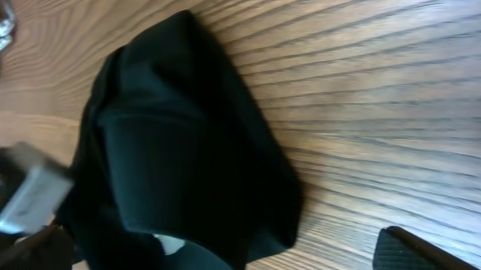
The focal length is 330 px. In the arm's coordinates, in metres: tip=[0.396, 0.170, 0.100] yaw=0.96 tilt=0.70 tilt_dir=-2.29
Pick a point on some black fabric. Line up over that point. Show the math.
Black fabric: at (182, 174)
Spot straight below the gripper: (354, 135)
Error right in the image ≈ -0.073 m
Error up in the image ≈ -0.026 m
Image right, in the arm's axes = (cos(yaw), sin(yaw)) = (cos(0.96), sin(0.96)) = (0.574, 0.819)
Image up, in the arm's axes = (-sin(yaw), cos(yaw)) = (-0.819, 0.574)
Move = error right × image right + error up × image up = -0.073 × (0.574, 0.819) + (-0.026) × (-0.819, 0.574) = (-0.021, -0.075) m
Target = tip + move = (0.396, 0.170) + (-0.021, -0.075) = (0.375, 0.095) m
Length of the move = √((-0.021)² + (-0.075)²) = 0.078 m
Lined up already (within 0.02 m)? 0.078 ≥ 0.02, so no
